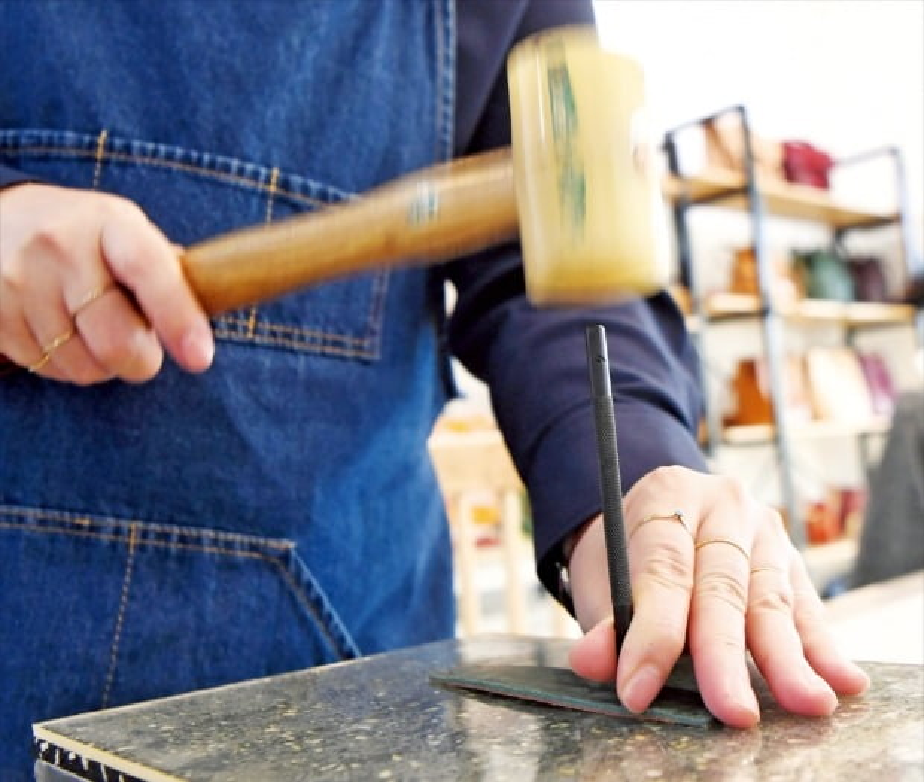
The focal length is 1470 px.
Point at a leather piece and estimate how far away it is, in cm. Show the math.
Position in the image: (583, 693)
Endpoints: (431, 675), (717, 723)
Size in pixels = √((717 − 431)² + (723 − 675)²) = 290 px
Physical size ≈ 11.1 cm
Distance = focal length × physical size / size in pixels = 1470 × 11.1 / 290 = 56.3 cm
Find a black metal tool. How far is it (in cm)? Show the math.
Position in the image: (610, 486)
Endpoints: (595, 325), (619, 653)
Size in pixels = √((619 − 595)² + (653 − 325)²) = 329 px
Physical size ≈ 12.3 cm
Distance = focal length × physical size / size in pixels = 1470 × 12.3 / 329 = 55.0 cm
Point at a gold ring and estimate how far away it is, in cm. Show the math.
Position in the image: (726, 542)
Endpoints: (699, 541), (750, 556)
Size in pixels = √((750 − 699)² + (556 − 541)²) = 53 px
Physical size ≈ 2.1 cm
Distance = focal length × physical size / size in pixels = 1470 × 2.1 / 53 = 58.2 cm
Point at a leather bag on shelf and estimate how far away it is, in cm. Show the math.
Position in the image: (733, 149)
Endpoints: (704, 130), (781, 167)
Size in pixels = √((781 − 704)² + (167 − 130)²) = 85 px
Physical size ≈ 15.1 cm
Distance = focal length × physical size / size in pixels = 1470 × 15.1 / 85 = 261.1 cm
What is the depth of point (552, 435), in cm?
69.1
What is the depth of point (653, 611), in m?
0.549
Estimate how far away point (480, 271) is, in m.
0.798
